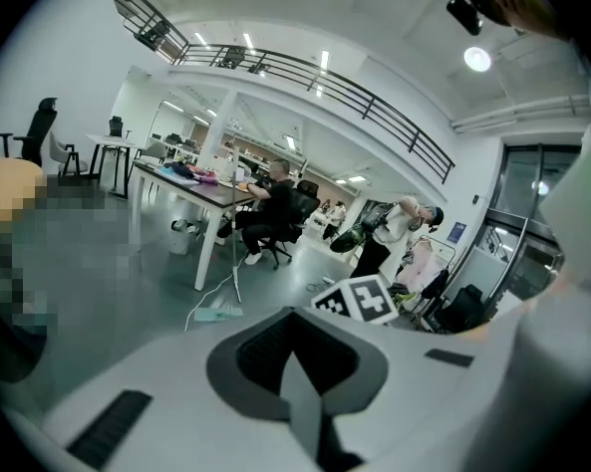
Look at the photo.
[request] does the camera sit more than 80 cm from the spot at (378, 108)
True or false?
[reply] True
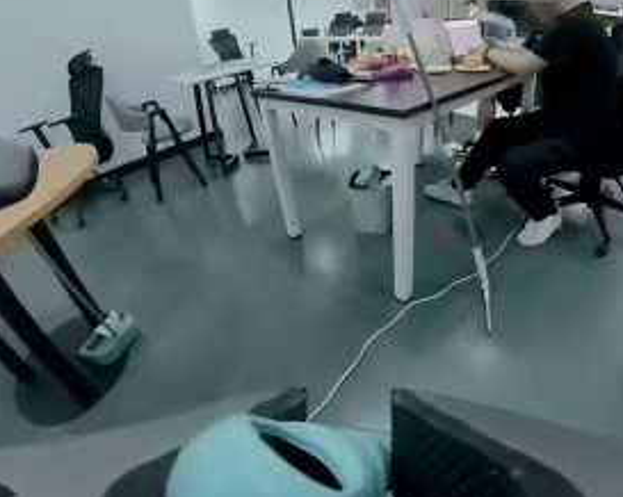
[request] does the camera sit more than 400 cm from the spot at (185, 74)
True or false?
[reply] False
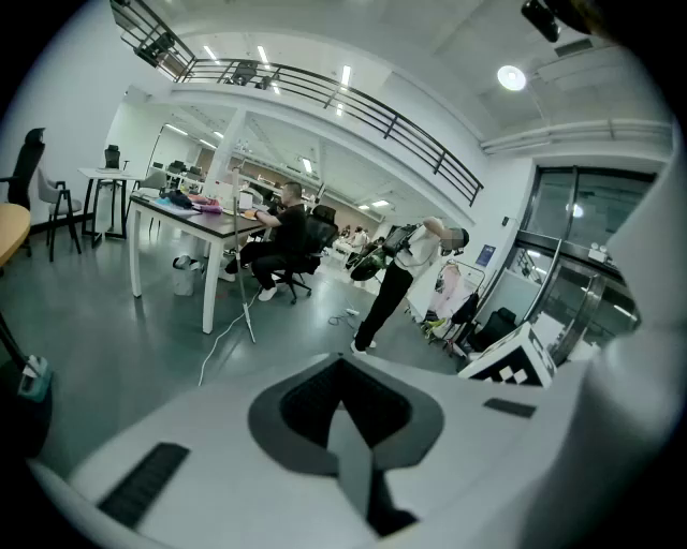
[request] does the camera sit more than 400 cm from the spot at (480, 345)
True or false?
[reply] False
